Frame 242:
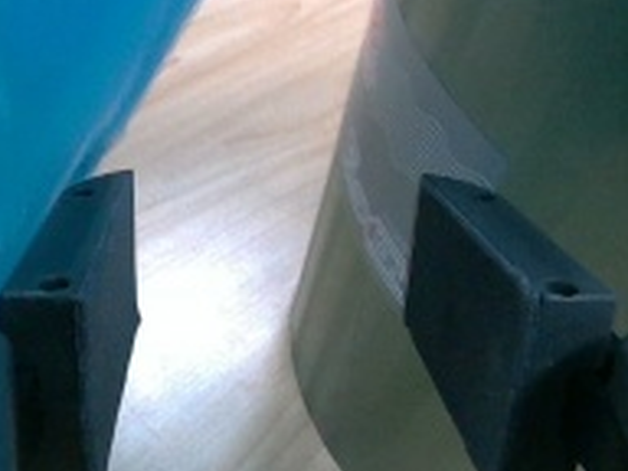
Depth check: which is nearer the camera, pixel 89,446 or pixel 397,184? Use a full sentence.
Weighing pixel 89,446 against pixel 397,184 for camera distance, the nearer is pixel 89,446.
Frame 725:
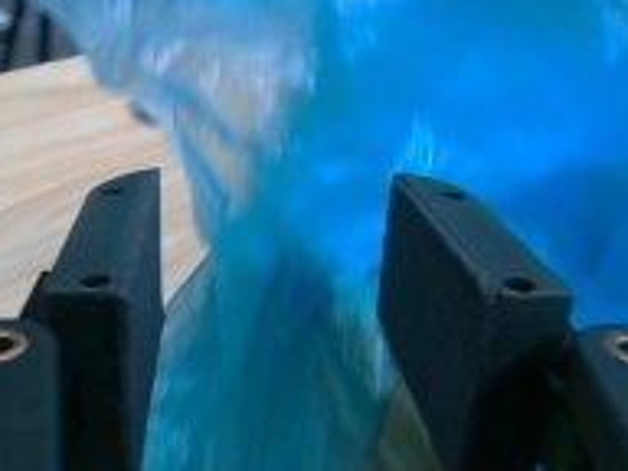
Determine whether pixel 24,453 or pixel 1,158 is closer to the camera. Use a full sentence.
Between pixel 1,158 and pixel 24,453, the nearer to the camera turns out to be pixel 24,453.
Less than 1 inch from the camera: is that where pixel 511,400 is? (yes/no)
no
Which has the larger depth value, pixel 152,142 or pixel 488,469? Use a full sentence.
From the camera's viewpoint, the farther of pixel 152,142 and pixel 488,469 is pixel 152,142.
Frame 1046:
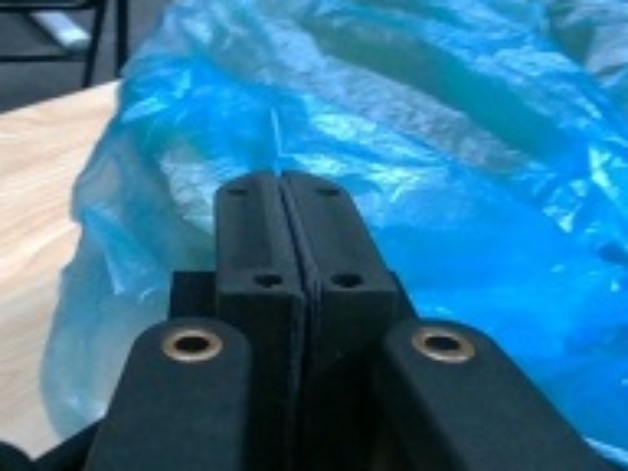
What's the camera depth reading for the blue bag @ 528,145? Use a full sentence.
The photo places the blue bag @ 528,145 at a depth of 7.0 inches.
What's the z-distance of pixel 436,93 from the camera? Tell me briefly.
In camera coordinates, pixel 436,93 has a depth of 7.3 inches.
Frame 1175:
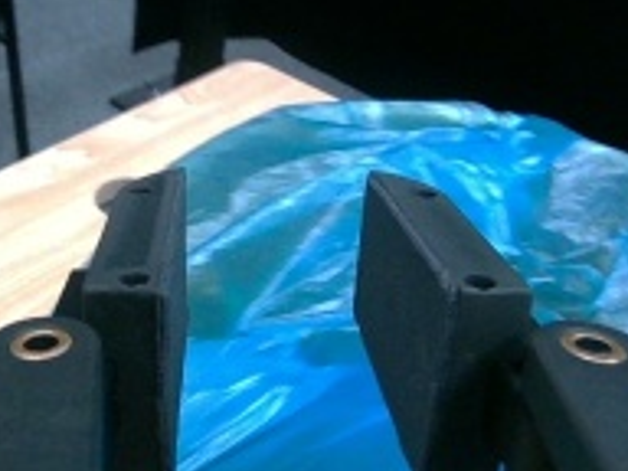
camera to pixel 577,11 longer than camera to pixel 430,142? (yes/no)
yes
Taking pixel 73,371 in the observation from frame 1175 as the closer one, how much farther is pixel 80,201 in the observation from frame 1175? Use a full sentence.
Along the viewing axis, pixel 80,201 in the observation from frame 1175 lies beyond pixel 73,371 in the observation from frame 1175 by 16.3 inches.
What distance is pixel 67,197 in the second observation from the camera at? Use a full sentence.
Pixel 67,197 in the second observation is at a depth of 15.8 inches.
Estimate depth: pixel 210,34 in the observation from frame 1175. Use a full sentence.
Pixel 210,34 in the observation from frame 1175 appears at a camera distance of 59.7 inches.
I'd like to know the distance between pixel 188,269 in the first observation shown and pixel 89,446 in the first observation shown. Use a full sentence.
The real-world distance between pixel 188,269 in the first observation shown and pixel 89,446 in the first observation shown is approximately 7.2 inches.
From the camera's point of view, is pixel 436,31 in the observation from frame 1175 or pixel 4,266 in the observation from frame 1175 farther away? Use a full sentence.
In terms of distance to the camera, between pixel 4,266 in the observation from frame 1175 and pixel 436,31 in the observation from frame 1175 the larger belongs to pixel 436,31 in the observation from frame 1175.
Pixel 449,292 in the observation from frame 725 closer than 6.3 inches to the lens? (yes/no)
yes
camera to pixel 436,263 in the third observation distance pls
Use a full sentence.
Pixel 436,263 in the third observation appears at a camera distance of 5.2 inches.
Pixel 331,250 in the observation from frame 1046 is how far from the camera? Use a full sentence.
In camera coordinates, pixel 331,250 in the observation from frame 1046 has a depth of 3.5 inches.
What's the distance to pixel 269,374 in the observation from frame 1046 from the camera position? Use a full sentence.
Pixel 269,374 in the observation from frame 1046 appears at a camera distance of 3.2 inches.
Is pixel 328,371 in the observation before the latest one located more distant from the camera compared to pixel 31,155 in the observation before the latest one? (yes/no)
no
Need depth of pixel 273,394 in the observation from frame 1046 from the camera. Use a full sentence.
Pixel 273,394 in the observation from frame 1046 has a depth from the camera of 3.2 inches.
